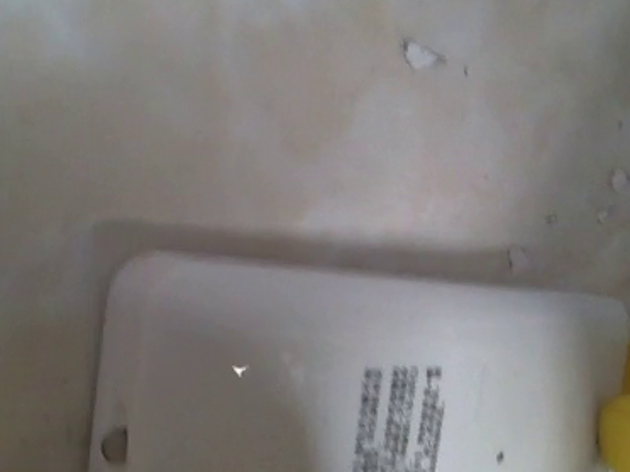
[request] Range to the remote at [285, 417], in centimeters?
[reply] 9.5
[request] what depth is point [558, 303] at
Use centimeters.
[reply] 14.4
[request] How much distance separates the camera from point [99, 295], in centimeters?
[reply] 9.4
